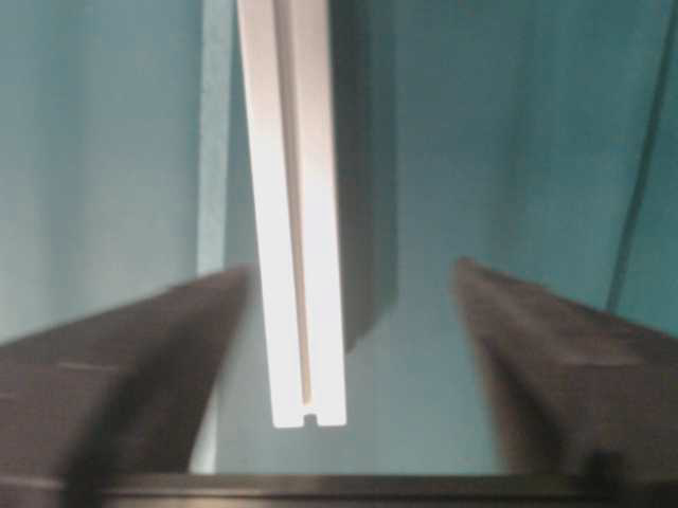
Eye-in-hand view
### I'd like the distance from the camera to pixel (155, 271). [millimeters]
Seen from the camera, pixel (155, 271) lies at a depth of 309 mm.

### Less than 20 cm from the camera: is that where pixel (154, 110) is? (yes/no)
No

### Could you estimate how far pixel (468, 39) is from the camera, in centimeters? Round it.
The estimated depth of pixel (468, 39) from the camera is 27 cm.

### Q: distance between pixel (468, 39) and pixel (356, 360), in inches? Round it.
Pixel (356, 360) lies at a distance from pixel (468, 39) of about 6 in.

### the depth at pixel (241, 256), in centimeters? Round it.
Seen from the camera, pixel (241, 256) lies at a depth of 31 cm.

